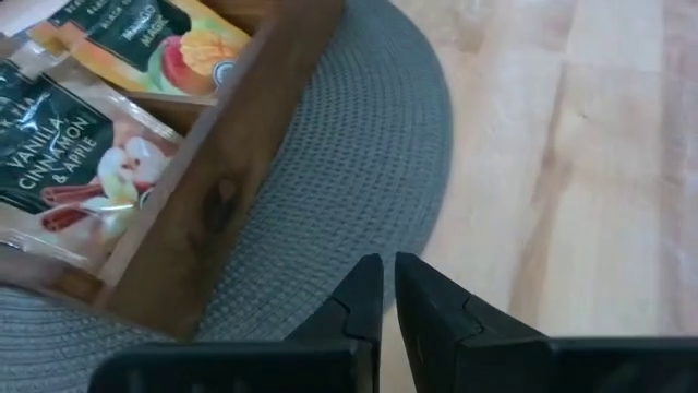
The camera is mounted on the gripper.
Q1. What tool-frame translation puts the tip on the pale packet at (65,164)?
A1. 11 centimetres left, 2 centimetres up, 2 centimetres forward

